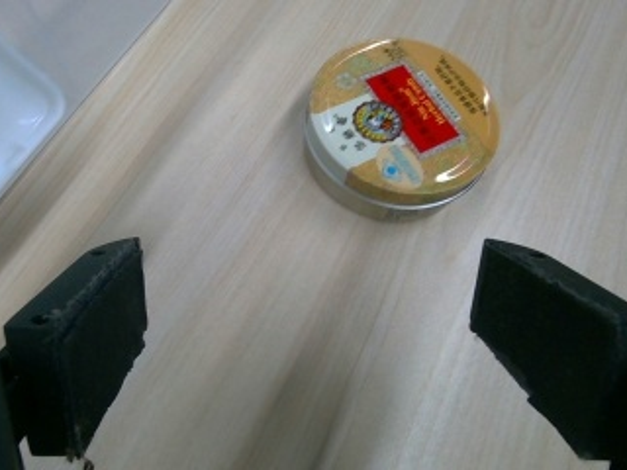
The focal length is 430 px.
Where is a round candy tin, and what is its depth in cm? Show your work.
Pixel: (402, 112)
Edges: (306, 128), (496, 128)
Apparent size = 496 - 306 = 190 px
True size ≈ 6.9 cm
Distance = focal length × true size / apparent size = 430 × 6.9 / 190 = 15.6 cm
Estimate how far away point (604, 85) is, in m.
0.20
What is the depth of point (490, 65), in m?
0.20
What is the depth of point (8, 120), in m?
0.11
